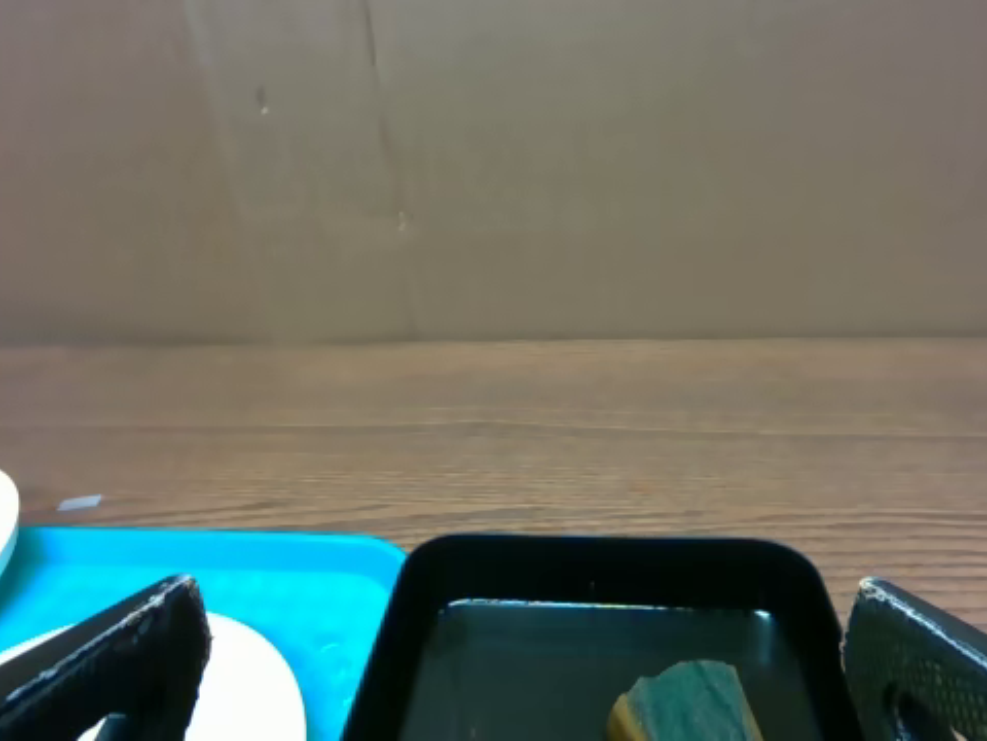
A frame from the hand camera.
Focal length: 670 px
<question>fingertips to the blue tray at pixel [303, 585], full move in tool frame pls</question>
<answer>Left: 4.6 inches, down: 7.1 inches, forward: 7.9 inches</answer>
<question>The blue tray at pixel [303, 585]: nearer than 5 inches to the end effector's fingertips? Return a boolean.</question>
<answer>False</answer>
